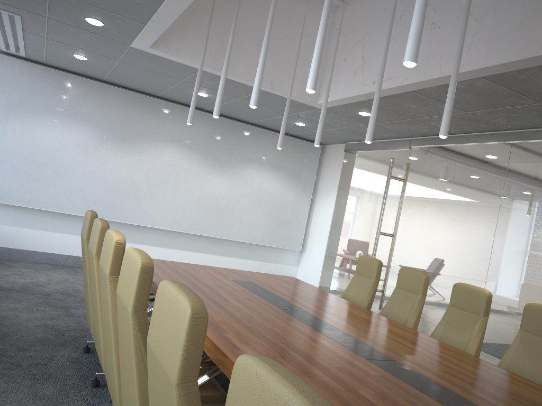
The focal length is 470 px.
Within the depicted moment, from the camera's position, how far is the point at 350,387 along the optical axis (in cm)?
251

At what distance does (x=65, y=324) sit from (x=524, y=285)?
5651 millimetres

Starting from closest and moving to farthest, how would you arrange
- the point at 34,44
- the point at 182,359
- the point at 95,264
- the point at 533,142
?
1. the point at 182,359
2. the point at 95,264
3. the point at 533,142
4. the point at 34,44

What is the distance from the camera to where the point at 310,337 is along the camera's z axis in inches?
135

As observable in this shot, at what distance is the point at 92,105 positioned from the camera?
8.56m

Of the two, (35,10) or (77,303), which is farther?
(77,303)

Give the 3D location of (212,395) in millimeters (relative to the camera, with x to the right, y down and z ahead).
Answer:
(-394, 1297, 3165)

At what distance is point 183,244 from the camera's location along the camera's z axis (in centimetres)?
973

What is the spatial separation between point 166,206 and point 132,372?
7.22 m

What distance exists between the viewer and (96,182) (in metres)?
8.68

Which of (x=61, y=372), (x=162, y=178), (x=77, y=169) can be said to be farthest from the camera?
(x=162, y=178)

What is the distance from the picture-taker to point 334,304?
502 cm

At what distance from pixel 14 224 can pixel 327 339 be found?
699cm

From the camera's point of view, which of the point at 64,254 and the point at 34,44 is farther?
the point at 64,254

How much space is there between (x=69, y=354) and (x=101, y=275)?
1.85 m

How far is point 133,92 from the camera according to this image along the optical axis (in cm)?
885

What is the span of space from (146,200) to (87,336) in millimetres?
4279

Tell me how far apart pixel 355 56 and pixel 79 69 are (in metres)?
4.77

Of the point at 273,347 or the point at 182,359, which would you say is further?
the point at 273,347

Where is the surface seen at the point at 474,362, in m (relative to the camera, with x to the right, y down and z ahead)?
(1.57, 1.23, 3.62)

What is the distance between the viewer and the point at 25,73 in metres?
8.05

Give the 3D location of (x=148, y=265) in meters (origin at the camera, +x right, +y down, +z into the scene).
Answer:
(-0.58, 0.30, 2.22)

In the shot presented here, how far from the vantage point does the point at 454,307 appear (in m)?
4.77
